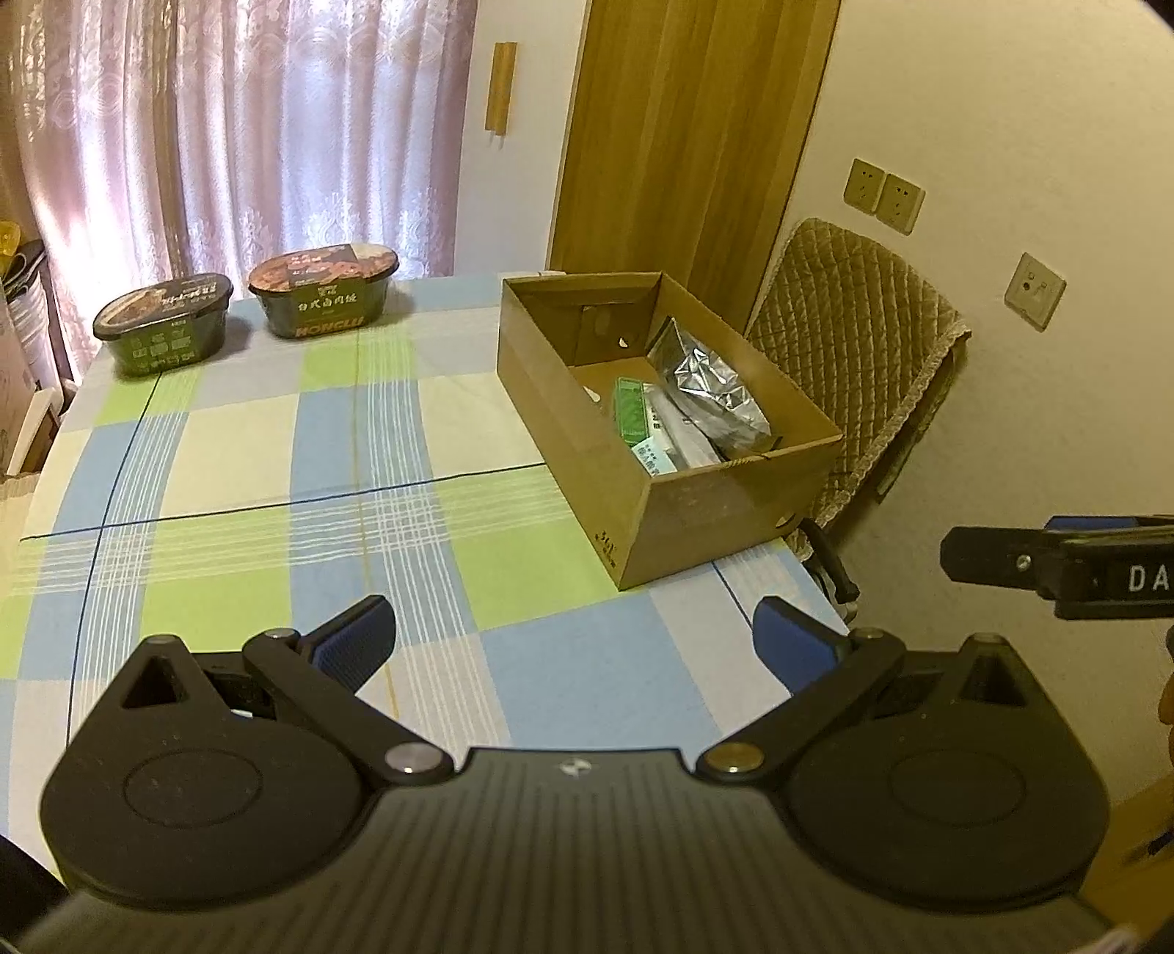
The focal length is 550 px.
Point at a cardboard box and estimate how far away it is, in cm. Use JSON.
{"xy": [572, 332], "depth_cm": 65.6}
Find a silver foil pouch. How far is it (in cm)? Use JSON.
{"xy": [703, 385], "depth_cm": 55.2}
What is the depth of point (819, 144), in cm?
86.2
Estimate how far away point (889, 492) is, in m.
0.89
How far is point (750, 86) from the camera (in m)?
0.77
